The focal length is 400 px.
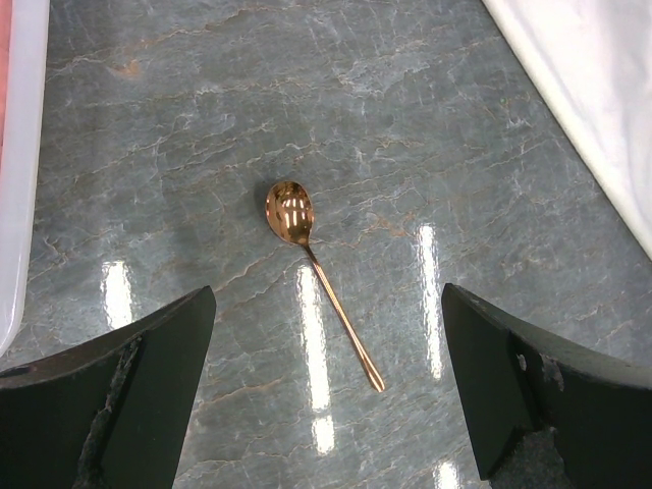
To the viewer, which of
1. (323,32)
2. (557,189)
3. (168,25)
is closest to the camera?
(168,25)

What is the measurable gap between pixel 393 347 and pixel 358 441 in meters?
0.09

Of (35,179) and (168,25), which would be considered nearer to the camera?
(35,179)

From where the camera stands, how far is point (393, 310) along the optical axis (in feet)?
1.23

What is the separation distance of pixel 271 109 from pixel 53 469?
30.2 cm

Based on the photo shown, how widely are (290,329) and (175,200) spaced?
14.0cm

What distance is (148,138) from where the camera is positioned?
29.6 cm

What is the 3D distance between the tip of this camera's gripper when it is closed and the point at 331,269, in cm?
20.2

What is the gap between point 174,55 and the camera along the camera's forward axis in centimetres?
30.1

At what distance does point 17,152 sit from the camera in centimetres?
18.5

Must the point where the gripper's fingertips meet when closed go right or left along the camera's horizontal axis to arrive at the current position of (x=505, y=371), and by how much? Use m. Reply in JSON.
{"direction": "right", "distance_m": 0.043}

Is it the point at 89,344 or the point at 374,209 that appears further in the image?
the point at 374,209

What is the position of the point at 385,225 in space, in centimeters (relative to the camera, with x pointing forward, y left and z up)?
(36.9, -4.9, 1.8)

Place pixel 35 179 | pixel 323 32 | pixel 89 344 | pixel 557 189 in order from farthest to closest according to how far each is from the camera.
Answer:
pixel 557 189
pixel 323 32
pixel 35 179
pixel 89 344

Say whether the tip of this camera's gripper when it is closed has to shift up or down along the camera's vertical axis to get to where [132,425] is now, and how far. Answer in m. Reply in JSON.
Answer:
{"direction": "down", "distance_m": 0.022}

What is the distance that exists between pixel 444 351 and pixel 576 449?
1.124ft

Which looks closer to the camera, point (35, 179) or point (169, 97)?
point (35, 179)

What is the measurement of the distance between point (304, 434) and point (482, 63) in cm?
39.7

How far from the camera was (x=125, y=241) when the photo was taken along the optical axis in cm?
29.3

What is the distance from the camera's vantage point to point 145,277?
29.8cm

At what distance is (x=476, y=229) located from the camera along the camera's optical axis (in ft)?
1.33

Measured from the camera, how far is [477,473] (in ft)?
1.36

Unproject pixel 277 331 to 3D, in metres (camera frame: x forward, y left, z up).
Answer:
(0.335, 0.046, -0.072)

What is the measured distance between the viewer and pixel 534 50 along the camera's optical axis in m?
0.43

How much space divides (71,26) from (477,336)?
13.01 inches

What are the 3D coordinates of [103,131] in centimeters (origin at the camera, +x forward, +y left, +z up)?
(28.6, 16.5, 8.2)

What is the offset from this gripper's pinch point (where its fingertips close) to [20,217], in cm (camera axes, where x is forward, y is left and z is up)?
(3.6, 14.4, 3.2)
